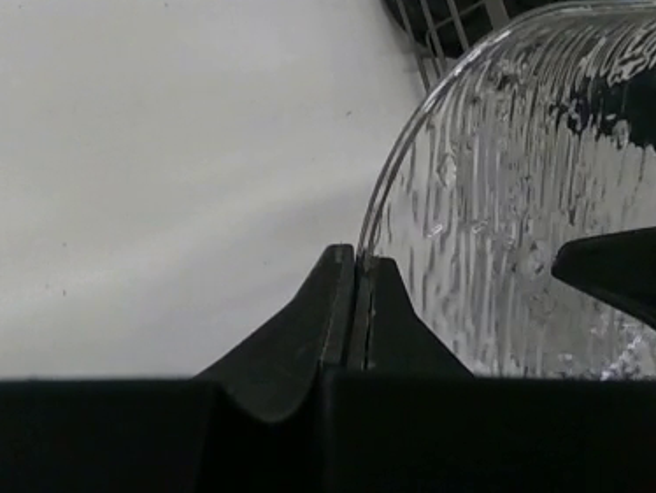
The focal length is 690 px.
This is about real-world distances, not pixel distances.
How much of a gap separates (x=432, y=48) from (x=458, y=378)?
390 millimetres

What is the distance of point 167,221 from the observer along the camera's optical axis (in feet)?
1.089

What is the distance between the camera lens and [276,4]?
385mm

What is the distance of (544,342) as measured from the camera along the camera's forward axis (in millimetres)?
188

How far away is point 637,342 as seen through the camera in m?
0.198

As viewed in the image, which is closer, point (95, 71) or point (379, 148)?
point (95, 71)

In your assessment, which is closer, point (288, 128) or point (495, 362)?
point (495, 362)

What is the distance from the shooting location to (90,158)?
12.55 inches

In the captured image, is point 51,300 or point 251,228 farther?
point 251,228

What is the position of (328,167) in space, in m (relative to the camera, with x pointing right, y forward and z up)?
(0.001, 0.384, 0.044)

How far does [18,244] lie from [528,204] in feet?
0.718

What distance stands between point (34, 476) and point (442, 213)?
14.0cm

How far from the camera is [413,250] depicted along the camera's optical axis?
0.164 metres

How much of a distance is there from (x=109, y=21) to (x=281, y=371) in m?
0.295

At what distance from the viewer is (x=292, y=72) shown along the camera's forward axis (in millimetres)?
382

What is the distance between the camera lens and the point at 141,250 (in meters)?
0.324

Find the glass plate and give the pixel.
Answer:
(565, 176)

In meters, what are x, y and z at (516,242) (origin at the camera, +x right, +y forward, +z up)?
(0.049, 0.177, 0.001)
